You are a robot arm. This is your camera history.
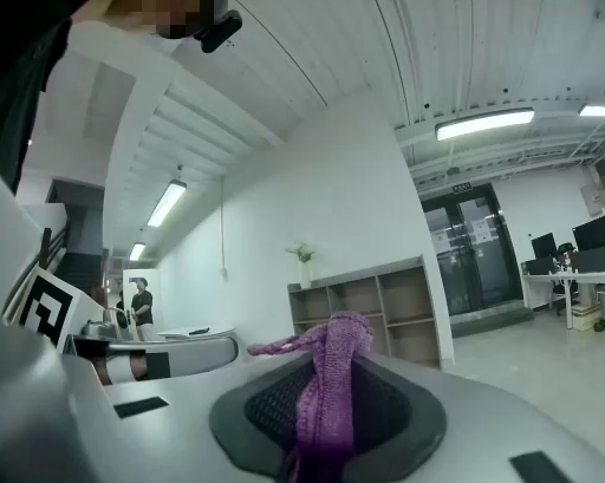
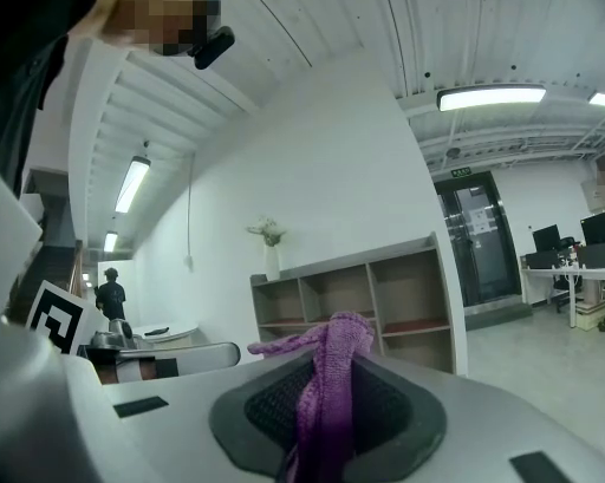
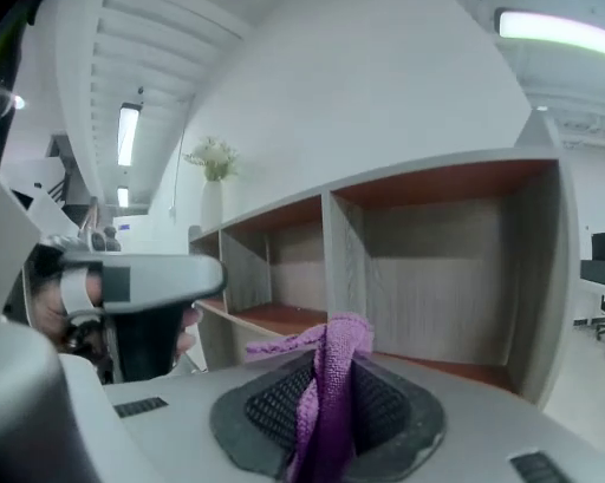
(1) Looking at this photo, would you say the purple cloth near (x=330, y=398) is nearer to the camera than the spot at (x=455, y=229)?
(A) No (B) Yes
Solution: (B) Yes
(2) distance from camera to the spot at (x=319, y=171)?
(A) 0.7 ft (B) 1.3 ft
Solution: (B) 1.3 ft
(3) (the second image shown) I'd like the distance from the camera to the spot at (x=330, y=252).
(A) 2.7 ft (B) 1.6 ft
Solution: (A) 2.7 ft
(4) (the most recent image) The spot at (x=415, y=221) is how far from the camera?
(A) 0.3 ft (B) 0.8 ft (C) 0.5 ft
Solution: (B) 0.8 ft
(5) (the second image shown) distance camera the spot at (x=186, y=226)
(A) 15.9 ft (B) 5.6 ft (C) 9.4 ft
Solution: (B) 5.6 ft
